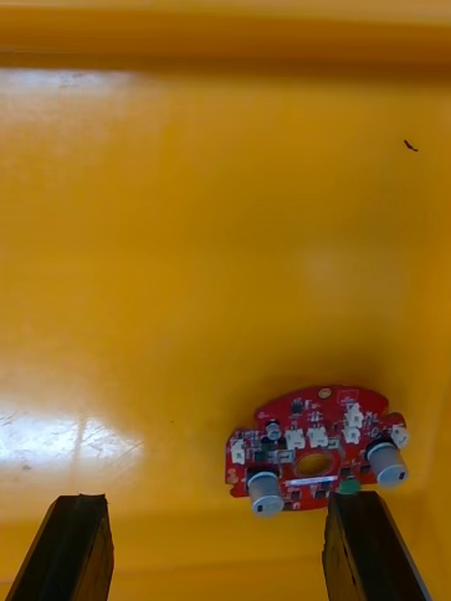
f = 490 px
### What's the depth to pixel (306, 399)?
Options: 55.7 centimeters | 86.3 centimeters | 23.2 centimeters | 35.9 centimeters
23.2 centimeters

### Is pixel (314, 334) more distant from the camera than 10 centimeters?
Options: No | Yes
Yes

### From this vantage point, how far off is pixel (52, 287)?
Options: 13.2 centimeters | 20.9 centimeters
20.9 centimeters

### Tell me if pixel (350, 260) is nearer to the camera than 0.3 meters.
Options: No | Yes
Yes

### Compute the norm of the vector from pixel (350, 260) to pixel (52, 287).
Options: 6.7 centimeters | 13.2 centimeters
13.2 centimeters

